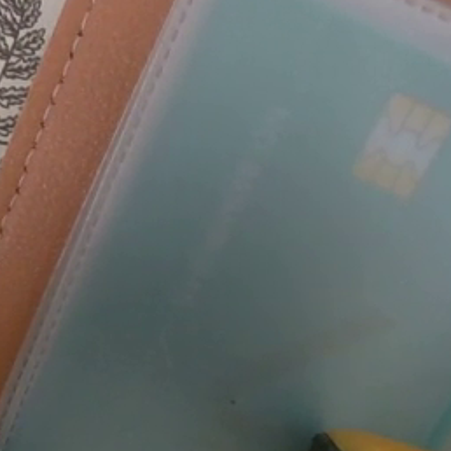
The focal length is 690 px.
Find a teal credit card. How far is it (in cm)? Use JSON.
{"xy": [334, 219], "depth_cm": 8.3}
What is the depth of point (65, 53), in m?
0.088
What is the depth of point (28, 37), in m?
0.089
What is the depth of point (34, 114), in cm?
9.0
